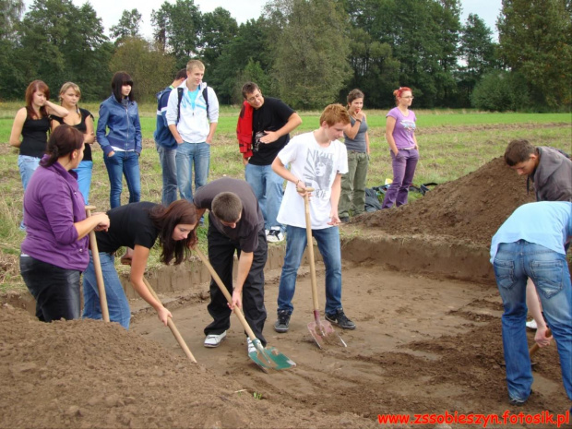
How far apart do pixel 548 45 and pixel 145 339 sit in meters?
60.5

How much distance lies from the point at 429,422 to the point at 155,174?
8813mm

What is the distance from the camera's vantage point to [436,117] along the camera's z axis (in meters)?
38.6

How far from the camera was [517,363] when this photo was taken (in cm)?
405

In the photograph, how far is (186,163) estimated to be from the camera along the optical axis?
7.53 meters

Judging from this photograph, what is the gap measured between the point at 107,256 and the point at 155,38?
63125 millimetres

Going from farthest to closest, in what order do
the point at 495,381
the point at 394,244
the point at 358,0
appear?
the point at 358,0
the point at 394,244
the point at 495,381

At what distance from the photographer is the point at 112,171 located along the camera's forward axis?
7379 mm

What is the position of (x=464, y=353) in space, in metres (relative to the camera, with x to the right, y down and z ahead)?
(1.54, 1.20, 4.99)

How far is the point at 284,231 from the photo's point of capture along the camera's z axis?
787cm

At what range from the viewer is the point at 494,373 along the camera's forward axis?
4.59m

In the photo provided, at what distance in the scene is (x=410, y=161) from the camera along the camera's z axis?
9469mm

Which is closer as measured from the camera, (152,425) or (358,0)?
(152,425)

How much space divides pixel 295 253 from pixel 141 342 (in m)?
2.02

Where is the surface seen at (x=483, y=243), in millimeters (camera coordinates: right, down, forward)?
(2656, 384, 7770)

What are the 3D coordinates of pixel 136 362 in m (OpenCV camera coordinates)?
(-0.93, 0.92, 3.59)

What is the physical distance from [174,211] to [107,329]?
896 mm

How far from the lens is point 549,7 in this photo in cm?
5572

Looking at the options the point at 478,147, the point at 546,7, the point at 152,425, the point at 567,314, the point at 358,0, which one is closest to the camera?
the point at 152,425

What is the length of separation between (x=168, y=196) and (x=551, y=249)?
538 cm

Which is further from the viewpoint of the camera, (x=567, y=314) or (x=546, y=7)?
(x=546, y=7)

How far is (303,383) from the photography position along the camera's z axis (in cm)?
454
